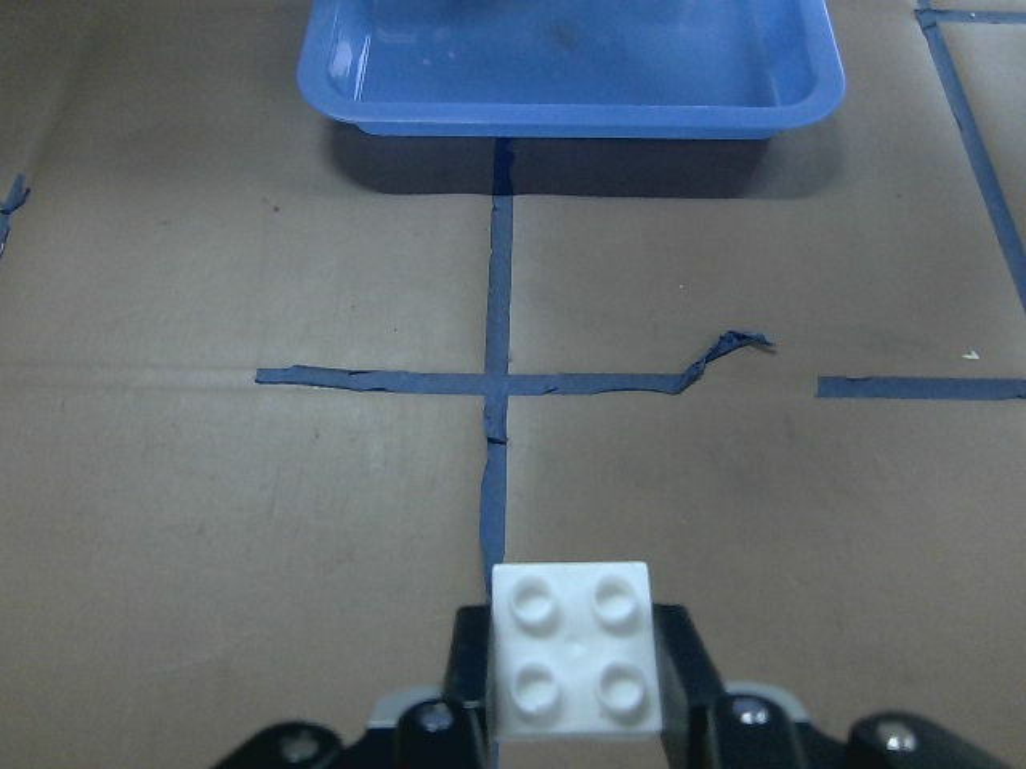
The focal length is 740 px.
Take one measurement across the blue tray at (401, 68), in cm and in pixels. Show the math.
True span ≈ 26.2 cm
Opposite edges: (300, 69), (840, 69)
Span in pixels = 840 - 300 = 540 px
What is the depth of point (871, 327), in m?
0.325
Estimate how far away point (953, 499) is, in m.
0.288
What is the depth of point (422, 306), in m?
0.332
